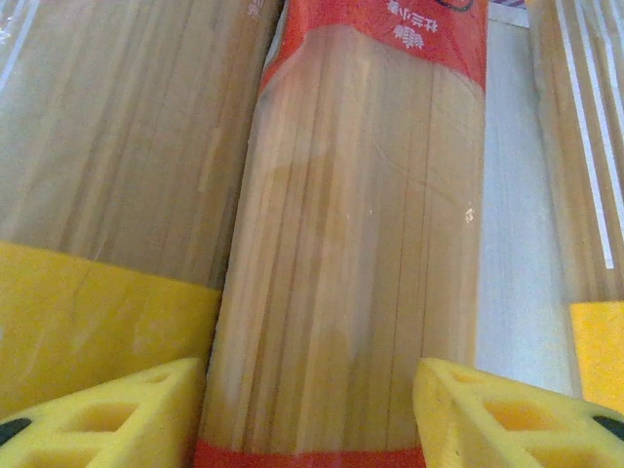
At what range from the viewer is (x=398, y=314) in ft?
0.31

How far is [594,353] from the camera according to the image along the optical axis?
4.94 inches

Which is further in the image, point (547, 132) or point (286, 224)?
point (547, 132)

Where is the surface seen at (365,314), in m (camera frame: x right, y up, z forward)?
(0.014, -0.019, 0.091)

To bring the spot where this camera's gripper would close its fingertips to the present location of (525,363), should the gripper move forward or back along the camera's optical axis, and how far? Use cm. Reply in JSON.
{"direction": "forward", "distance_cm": 3.5}

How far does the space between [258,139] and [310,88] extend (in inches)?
0.75

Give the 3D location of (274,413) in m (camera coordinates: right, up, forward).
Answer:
(-0.007, -0.037, 0.079)

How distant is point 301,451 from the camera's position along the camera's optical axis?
7.9cm

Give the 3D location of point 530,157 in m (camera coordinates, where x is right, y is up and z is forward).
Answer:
(0.087, 0.030, 0.148)

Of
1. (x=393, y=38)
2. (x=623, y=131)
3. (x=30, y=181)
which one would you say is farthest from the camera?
(x=623, y=131)

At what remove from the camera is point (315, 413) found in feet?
0.27

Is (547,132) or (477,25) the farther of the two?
(547,132)

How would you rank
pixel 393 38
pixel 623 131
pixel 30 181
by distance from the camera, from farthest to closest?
pixel 623 131
pixel 393 38
pixel 30 181

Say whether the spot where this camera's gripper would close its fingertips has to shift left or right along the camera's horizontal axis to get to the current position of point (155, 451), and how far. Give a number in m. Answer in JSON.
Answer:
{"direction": "left", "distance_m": 0.027}

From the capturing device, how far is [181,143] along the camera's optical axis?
0.10 metres

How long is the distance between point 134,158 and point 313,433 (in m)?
0.07

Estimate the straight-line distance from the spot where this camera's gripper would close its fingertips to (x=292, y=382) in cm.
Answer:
1.2

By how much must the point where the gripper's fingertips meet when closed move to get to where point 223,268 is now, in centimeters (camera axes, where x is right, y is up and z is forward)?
(-2.2, 2.7, 0.7)

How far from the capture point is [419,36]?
0.367 ft

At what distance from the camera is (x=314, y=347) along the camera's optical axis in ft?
0.28

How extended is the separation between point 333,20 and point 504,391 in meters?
0.10

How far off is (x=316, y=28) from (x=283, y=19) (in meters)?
0.02

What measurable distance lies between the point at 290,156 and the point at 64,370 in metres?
0.07

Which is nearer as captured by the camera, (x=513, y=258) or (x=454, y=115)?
(x=454, y=115)

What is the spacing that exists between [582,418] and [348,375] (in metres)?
0.04

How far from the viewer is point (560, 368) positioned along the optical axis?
0.13 metres

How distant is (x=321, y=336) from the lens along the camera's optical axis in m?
0.09
